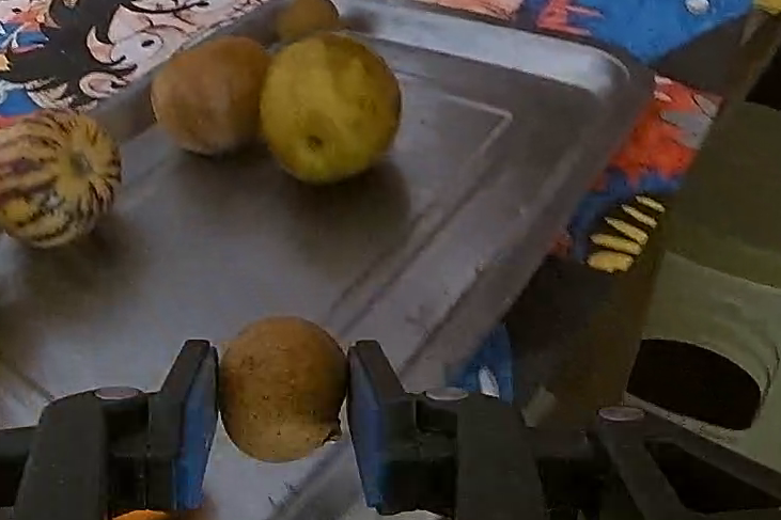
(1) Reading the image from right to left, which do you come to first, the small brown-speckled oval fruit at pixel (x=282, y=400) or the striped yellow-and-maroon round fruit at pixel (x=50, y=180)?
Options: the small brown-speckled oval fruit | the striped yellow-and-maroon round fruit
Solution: the small brown-speckled oval fruit
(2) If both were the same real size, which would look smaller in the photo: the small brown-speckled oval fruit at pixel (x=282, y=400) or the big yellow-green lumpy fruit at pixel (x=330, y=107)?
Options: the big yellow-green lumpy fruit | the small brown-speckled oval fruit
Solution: the big yellow-green lumpy fruit
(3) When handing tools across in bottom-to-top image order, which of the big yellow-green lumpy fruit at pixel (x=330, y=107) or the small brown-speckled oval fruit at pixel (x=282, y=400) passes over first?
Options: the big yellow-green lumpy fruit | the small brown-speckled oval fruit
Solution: the small brown-speckled oval fruit
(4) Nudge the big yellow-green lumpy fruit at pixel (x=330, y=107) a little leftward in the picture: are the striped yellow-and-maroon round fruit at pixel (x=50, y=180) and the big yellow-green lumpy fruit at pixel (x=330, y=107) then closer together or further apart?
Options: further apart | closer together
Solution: closer together
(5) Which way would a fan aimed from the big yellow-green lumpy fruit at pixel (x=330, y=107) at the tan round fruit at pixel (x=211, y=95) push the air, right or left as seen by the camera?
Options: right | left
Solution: left
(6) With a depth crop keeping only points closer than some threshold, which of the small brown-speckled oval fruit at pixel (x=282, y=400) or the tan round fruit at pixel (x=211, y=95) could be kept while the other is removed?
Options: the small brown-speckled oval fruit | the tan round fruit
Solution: the small brown-speckled oval fruit
